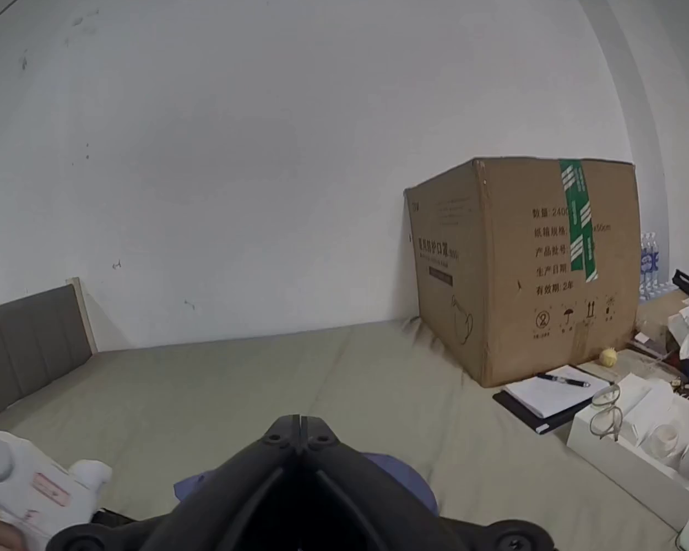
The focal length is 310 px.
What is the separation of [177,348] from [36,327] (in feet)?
2.023

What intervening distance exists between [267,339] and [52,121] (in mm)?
1588

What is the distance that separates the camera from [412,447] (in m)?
0.487

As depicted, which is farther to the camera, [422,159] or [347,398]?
[422,159]

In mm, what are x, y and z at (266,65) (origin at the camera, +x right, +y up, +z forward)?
(-286, 860, 1068)

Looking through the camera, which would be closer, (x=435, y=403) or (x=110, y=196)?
(x=435, y=403)

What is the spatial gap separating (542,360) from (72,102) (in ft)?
6.922

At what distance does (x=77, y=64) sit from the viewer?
3.122ft

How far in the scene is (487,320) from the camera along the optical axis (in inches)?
24.94

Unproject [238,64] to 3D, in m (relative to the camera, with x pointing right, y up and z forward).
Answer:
(-0.404, 0.881, 1.057)

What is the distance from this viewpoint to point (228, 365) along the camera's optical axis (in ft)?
3.028

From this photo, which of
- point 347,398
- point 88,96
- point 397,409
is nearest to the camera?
point 397,409

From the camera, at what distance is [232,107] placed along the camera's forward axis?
3.556 feet

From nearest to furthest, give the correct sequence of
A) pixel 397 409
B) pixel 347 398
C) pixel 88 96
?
pixel 397 409 < pixel 347 398 < pixel 88 96

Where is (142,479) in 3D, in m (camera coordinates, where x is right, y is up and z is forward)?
(-0.346, -0.367, 0.397)

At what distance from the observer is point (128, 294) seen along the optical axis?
1156 mm

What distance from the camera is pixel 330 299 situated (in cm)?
122.2

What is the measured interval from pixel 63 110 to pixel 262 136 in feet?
3.652

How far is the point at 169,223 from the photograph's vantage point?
1.130m

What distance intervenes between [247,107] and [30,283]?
4.834ft

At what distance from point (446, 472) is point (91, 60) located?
2.045 metres

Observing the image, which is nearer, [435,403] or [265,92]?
[435,403]

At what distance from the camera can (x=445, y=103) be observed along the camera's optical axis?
1.140 m
